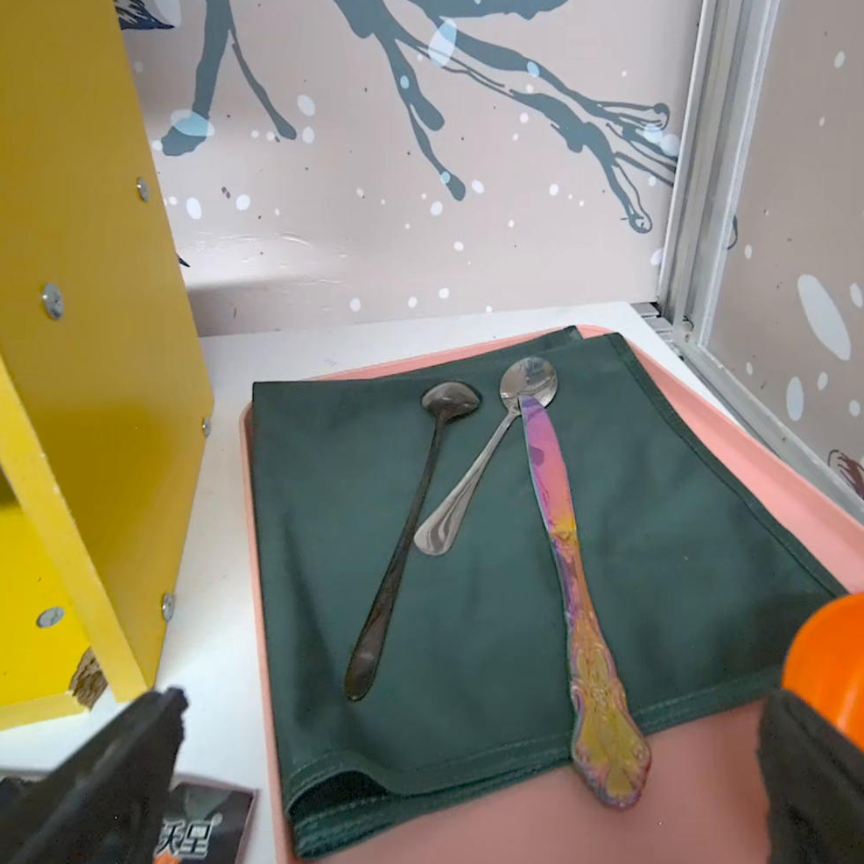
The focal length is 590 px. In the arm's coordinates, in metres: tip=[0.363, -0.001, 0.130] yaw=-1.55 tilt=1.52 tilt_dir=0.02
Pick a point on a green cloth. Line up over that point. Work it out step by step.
Green cloth: pixel (480, 556)
Where the gripper would land: below the picture
Offset right in the picture ≈ 0.011 m
Offset up in the picture ≈ 0.143 m
Picture right, in the arm's axes = (cos(yaw), sin(yaw)) = (cos(-1.55), sin(-1.55)) = (0.021, -1.000)
Picture up, in the arm's axes = (-sin(yaw), cos(yaw)) = (1.000, 0.021)
Move = offset right × picture right + offset up × picture up = 0.011 × (0.021, -1.000) + 0.143 × (1.000, 0.021) = (0.143, -0.008) m
Target = tip + move = (0.363, -0.001) + (0.143, -0.008) = (0.506, -0.009) m
Length of the move = √(0.143² + (-0.008)²) = 0.143 m
Lined up before the move (within 0.02 m)? 0.143 ≥ 0.02, so no
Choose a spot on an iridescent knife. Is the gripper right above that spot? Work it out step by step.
Iridescent knife: pixel (572, 593)
Where the gripper would land: below the picture
Offset right in the picture ≈ 0.050 m
Offset up in the picture ≈ 0.120 m
Picture right, in the arm's axes = (cos(yaw), sin(yaw)) = (cos(-1.55), sin(-1.55)) = (0.021, -1.000)
Picture up, in the arm's axes = (-sin(yaw), cos(yaw)) = (1.000, 0.021)
Move = offset right × picture right + offset up × picture up = 0.050 × (0.021, -1.000) + 0.120 × (1.000, 0.021) = (0.121, -0.047) m
Target = tip + move = (0.363, -0.001) + (0.121, -0.047) = (0.484, -0.048) m
Length of the move = √(0.121² + (-0.047)²) = 0.130 m
Lined up (within 0.02 m)? 0.130 ≥ 0.02, so no
